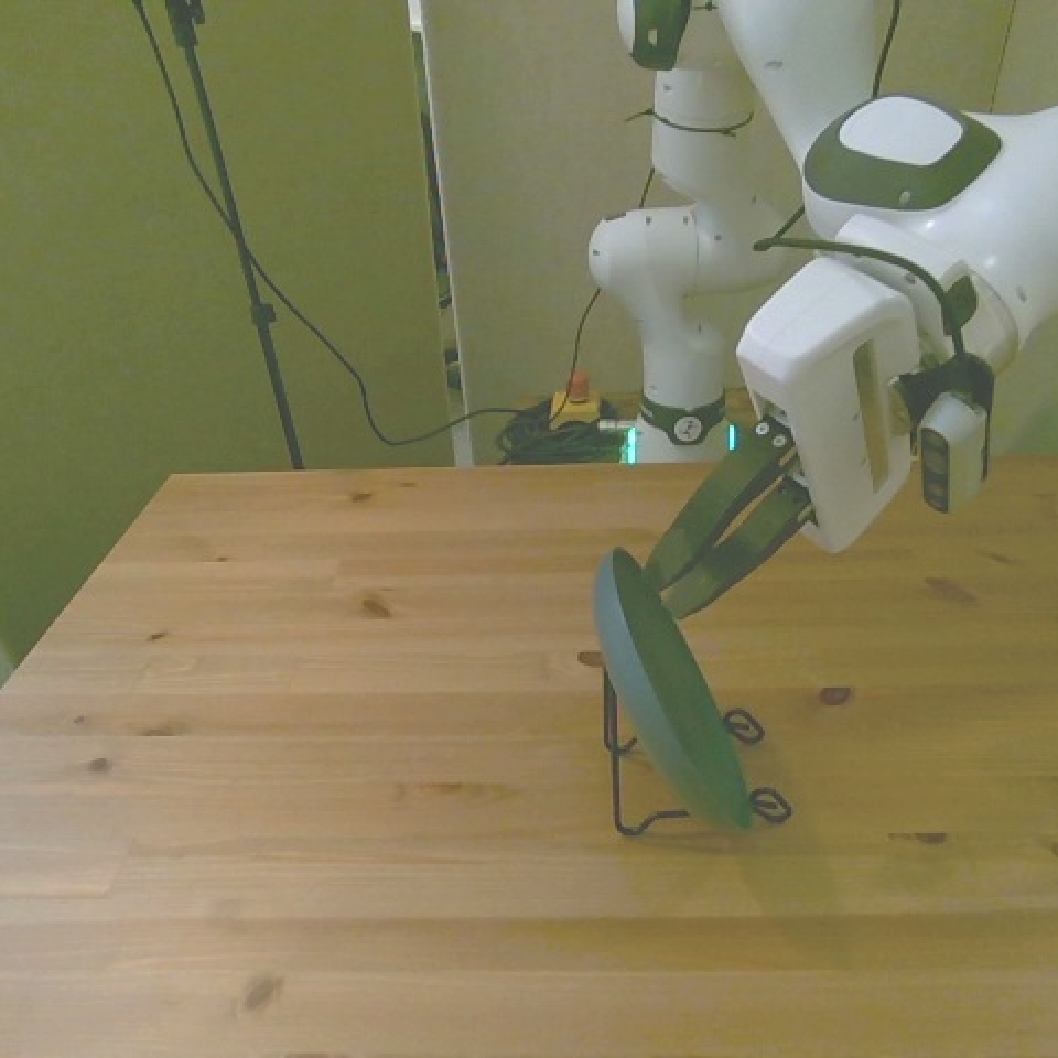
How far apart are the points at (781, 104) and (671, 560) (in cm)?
40.7
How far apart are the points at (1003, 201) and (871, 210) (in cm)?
6.6
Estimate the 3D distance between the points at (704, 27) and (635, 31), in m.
0.062
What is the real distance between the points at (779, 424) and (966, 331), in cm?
9.8
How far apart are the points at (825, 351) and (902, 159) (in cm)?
16.0
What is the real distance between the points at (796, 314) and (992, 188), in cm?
15.2
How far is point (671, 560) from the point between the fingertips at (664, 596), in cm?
2.7
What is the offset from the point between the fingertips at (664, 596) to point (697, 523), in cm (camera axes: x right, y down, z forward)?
1.5, -3.9, -2.0
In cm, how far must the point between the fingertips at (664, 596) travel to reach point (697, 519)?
4.8
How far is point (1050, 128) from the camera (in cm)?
45.0
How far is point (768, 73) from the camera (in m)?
0.635
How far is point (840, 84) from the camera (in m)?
0.627
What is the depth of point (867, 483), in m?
0.492
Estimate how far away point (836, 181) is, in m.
0.484
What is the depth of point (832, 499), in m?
0.474
